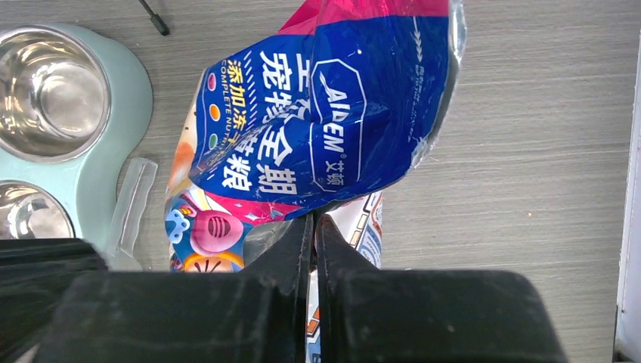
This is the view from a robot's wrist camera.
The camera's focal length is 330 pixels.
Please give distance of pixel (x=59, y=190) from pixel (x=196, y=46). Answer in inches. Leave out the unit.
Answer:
8.3
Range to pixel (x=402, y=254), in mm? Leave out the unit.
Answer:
408
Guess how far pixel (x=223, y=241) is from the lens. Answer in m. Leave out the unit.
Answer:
0.195
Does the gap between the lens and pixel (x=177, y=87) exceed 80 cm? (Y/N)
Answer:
N
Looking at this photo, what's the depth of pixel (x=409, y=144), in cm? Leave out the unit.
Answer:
11.1
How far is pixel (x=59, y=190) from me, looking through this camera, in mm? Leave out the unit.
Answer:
334
